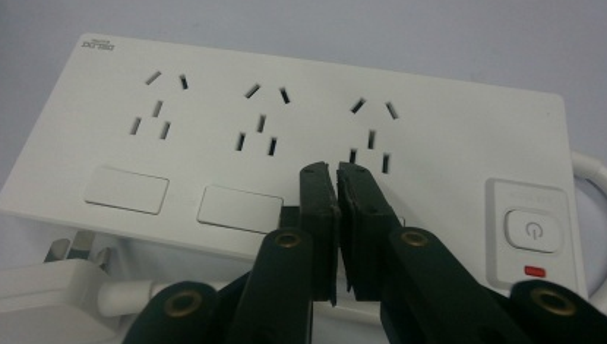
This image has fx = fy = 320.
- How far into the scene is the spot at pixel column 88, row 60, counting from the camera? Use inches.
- 5.5 in
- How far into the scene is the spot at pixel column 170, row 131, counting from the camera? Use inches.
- 5.0 in
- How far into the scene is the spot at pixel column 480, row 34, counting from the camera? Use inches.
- 6.7 in
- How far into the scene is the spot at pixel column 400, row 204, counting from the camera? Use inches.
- 4.5 in
